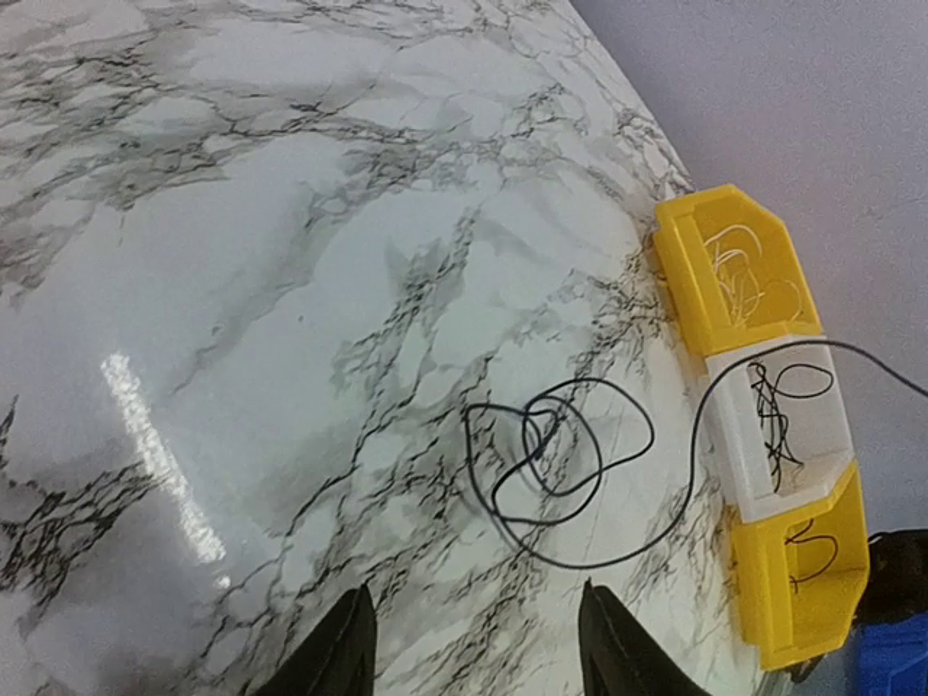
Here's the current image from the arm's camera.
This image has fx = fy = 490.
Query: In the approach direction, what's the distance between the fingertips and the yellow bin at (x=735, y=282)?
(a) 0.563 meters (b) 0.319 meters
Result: (b)
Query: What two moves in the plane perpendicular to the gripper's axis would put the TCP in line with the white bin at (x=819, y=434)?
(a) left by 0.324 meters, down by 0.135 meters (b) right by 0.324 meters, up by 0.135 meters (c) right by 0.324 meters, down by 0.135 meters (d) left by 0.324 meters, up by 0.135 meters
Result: (c)
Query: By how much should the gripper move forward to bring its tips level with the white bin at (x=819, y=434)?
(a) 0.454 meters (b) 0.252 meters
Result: (b)
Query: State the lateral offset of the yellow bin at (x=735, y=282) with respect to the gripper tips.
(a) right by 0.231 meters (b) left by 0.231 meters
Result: (a)
